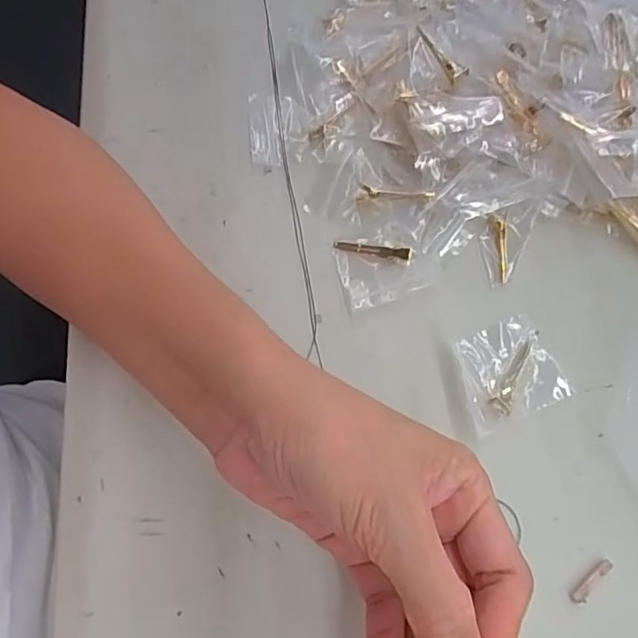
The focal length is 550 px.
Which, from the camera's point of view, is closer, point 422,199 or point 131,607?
point 131,607

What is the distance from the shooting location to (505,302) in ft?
0.993

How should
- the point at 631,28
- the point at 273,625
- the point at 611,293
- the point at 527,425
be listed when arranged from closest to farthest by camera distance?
the point at 273,625, the point at 527,425, the point at 611,293, the point at 631,28

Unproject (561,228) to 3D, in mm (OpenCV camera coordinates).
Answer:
(140, -52, 319)

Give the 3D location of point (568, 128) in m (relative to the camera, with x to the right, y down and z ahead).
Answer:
(0.140, -0.106, 0.310)

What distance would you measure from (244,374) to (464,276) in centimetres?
16.4

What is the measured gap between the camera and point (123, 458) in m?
0.272

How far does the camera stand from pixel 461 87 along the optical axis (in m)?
0.316

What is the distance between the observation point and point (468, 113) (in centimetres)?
30.5

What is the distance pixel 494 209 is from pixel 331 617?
227 millimetres

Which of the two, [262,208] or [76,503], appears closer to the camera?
[76,503]

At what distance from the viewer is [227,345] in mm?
201

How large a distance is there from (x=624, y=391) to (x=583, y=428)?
0.101 ft

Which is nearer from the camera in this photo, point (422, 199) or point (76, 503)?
point (76, 503)

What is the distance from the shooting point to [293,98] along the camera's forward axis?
1.127 ft

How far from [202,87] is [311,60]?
7.2cm

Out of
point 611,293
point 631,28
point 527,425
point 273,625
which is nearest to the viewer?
point 273,625

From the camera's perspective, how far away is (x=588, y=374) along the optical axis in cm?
29.0

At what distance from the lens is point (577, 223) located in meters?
0.320

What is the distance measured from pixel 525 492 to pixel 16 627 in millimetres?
267

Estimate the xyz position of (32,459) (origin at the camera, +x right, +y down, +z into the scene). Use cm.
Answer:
(-17.6, 8.6, 34.0)

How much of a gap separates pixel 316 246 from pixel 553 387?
0.483 feet

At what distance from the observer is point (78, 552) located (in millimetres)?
258
